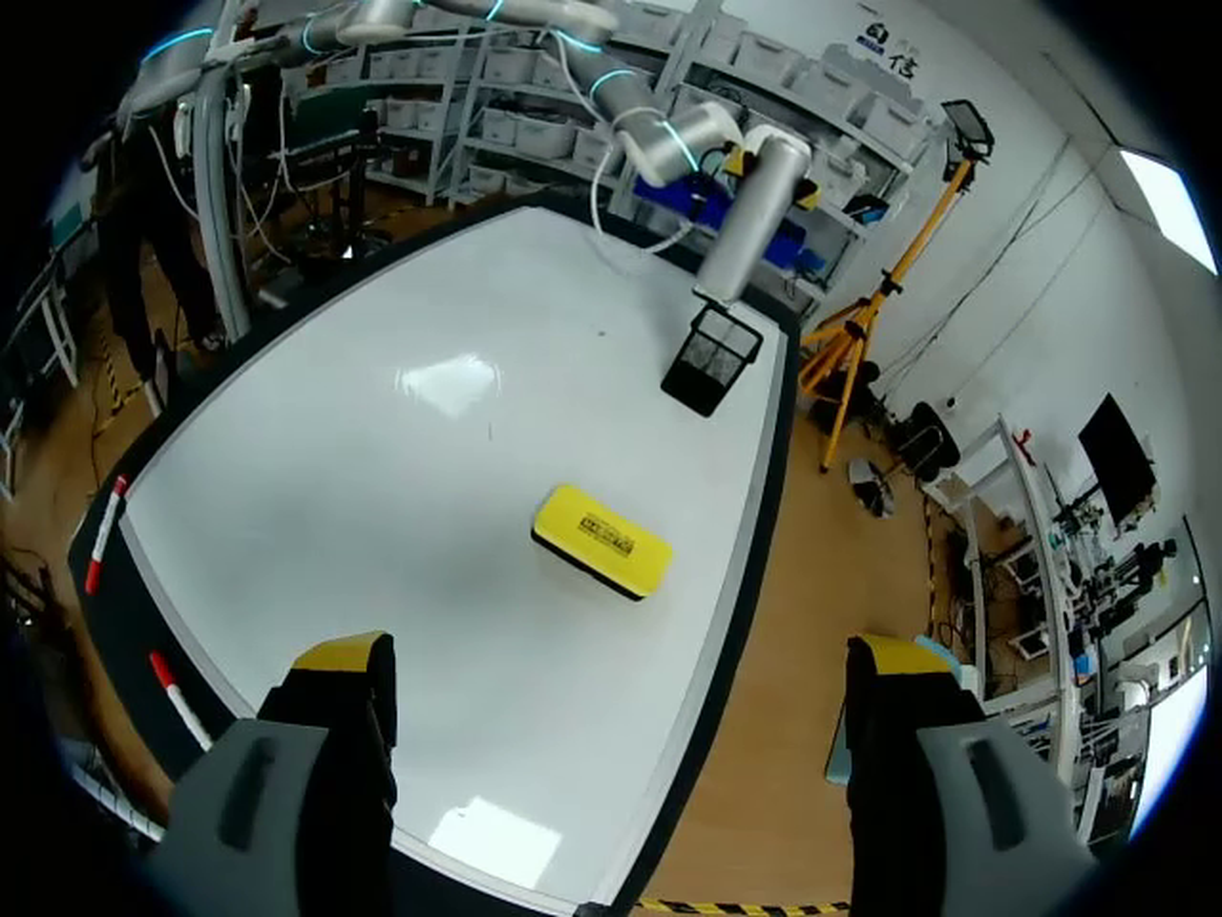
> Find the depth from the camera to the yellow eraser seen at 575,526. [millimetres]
312 mm.
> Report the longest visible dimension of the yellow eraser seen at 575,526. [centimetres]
10.8 cm.
